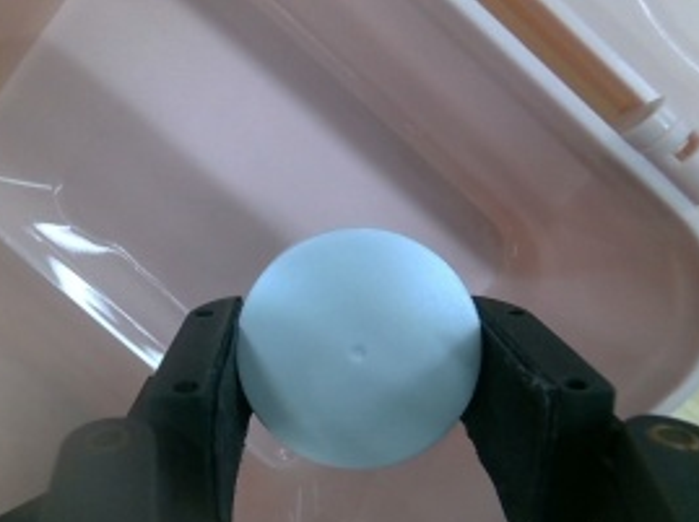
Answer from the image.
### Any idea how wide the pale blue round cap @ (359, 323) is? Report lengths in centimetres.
Roughly 3.9 centimetres.

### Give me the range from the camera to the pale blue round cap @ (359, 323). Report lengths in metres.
Maybe 0.090 metres.

